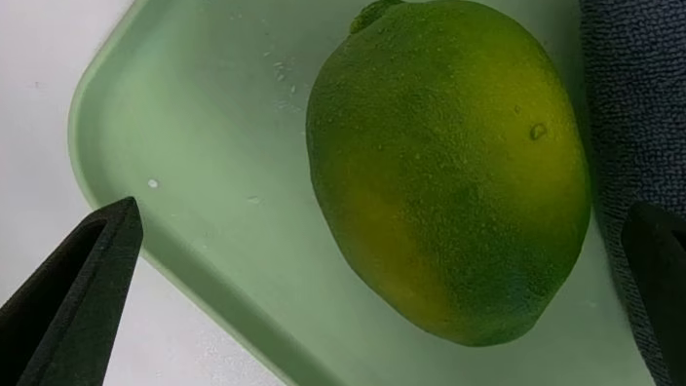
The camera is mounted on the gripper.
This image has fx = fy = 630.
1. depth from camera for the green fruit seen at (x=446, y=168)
About 0.13 metres.
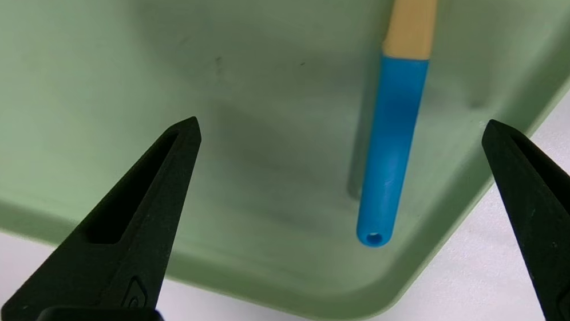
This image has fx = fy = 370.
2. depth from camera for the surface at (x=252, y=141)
About 0.15 metres.
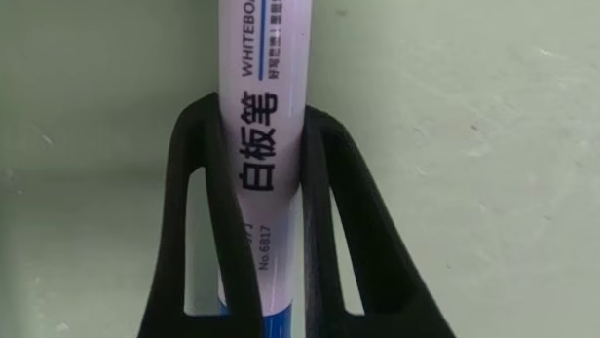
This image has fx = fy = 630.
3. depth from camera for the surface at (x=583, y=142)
About 0.14 metres.
